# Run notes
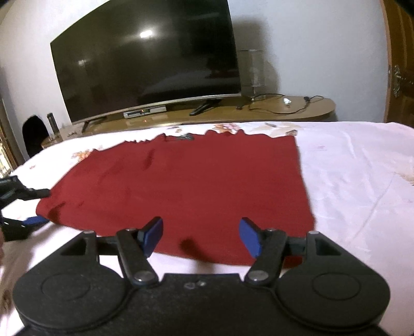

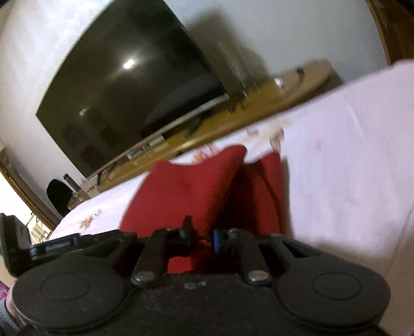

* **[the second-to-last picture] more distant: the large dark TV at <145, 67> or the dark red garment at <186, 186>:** large dark TV
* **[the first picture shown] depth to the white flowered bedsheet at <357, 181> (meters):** 0.223
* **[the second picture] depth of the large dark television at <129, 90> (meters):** 0.798
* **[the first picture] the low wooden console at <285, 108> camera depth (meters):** 0.786
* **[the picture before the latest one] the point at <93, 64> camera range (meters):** 0.835
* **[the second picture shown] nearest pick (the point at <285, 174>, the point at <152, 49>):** point at <285, 174>
